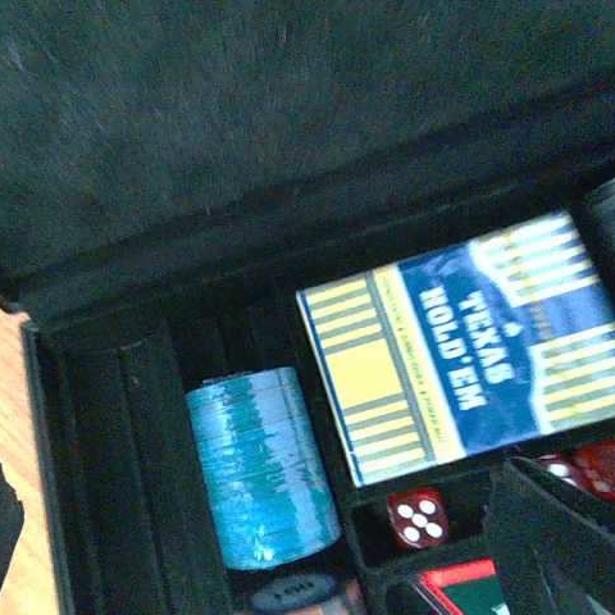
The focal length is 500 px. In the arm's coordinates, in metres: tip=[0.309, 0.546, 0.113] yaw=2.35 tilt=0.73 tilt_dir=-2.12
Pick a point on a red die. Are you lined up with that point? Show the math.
Red die: pixel (418, 518)
Spot straight below the gripper: (290, 468)
Gap right in the image ≈ 0.038 m
Gap up in the image ≈ -0.016 m
Image right, in the arm's axes = (cos(yaw), sin(yaw)) = (cos(2.35), sin(2.35)) = (-0.703, 0.711)
Image up, in the arm's axes = (-sin(yaw), cos(yaw)) = (-0.711, -0.703)
Move = gap right × image right + gap up × image up = 0.038 × (-0.703, 0.711) + (-0.016) × (-0.711, -0.703) = (-0.015, 0.038) m
Target = tip + move = (0.309, 0.546) + (-0.015, 0.038) = (0.294, 0.584) m
Distance to move = √((-0.015)² + 0.038²) = 0.041 m
Lined up (within 0.02 m)? 0.041 ≥ 0.02, so no
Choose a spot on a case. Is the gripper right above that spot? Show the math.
Case: pixel (136, 172)
Spot straight below the gripper: (290, 468)
Gap right in the image ≈ -0.043 m
Gap up in the image ≈ 0.087 m
Image right, in the arm's axes = (cos(yaw), sin(yaw)) = (cos(2.35), sin(2.35)) = (-0.703, 0.711)
Image up, in the arm's axes = (-sin(yaw), cos(yaw)) = (-0.711, -0.703)
Move = gap right × image right + gap up × image up = -0.043 × (-0.703, 0.711) + 0.087 × (-0.711, -0.703) = (-0.032, -0.092) m
Target = tip + move = (0.309, 0.546) + (-0.032, -0.092) = (0.277, 0.454) m
Distance to move = √((-0.032)² + (-0.092)²) = 0.097 m
Lined up (within 0.02 m)? 0.097 ≥ 0.02, so no
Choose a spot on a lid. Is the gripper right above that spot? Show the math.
Lid: pixel (82, 153)
Spot straight below the gripper: (290, 468)
Gap right in the image ≈ -0.054 m
Gap up in the image ≈ 0.087 m
Image right, in the arm's axes = (cos(yaw), sin(yaw)) = (cos(2.35), sin(2.35)) = (-0.703, 0.711)
Image up, in the arm's axes = (-sin(yaw), cos(yaw)) = (-0.711, -0.703)
Move = gap right × image right + gap up × image up = -0.054 × (-0.703, 0.711) + 0.087 × (-0.711, -0.703) = (-0.024, -0.100) m
Target = tip + move = (0.309, 0.546) + (-0.024, -0.100) = (0.285, 0.446) m
Distance to move = √((-0.024)² + (-0.100)²) = 0.103 m
Lined up (within 0.02 m)? 0.103 ≥ 0.02, so no
